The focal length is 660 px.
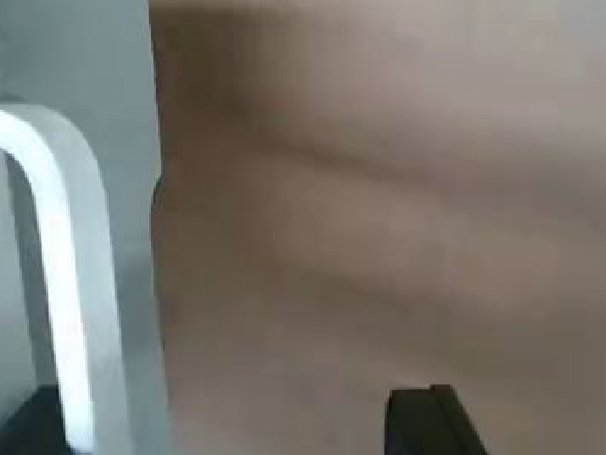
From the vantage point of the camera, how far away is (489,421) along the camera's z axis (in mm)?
380

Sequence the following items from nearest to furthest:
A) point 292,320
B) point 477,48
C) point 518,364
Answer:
1. point 477,48
2. point 518,364
3. point 292,320

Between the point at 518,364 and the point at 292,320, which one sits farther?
the point at 292,320

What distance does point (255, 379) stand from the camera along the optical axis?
1.389 feet

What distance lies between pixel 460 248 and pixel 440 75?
0.094m

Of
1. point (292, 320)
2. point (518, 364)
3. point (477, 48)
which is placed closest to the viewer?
point (477, 48)

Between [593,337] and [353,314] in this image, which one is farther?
[353,314]

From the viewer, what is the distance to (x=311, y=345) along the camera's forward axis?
404 millimetres

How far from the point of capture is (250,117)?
1.239ft

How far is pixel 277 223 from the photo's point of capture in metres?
0.390

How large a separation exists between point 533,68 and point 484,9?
38 mm

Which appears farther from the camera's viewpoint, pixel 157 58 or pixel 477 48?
pixel 157 58

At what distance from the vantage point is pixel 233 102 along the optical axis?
0.378m

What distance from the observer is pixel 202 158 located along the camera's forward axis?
0.394m

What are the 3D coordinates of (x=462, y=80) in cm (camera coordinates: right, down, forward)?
(8.2, -7.6, 33.5)

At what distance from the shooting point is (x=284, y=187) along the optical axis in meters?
0.382

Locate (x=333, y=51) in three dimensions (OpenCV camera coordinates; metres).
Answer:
(0.017, -0.096, 0.353)

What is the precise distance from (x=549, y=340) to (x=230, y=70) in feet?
0.757

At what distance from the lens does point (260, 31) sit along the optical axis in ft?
1.187

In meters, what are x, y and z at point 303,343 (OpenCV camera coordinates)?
(0.000, 0.071, 0.405)

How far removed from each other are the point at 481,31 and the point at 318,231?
141 millimetres

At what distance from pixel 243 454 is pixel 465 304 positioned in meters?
0.184

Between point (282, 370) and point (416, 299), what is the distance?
10.0 cm
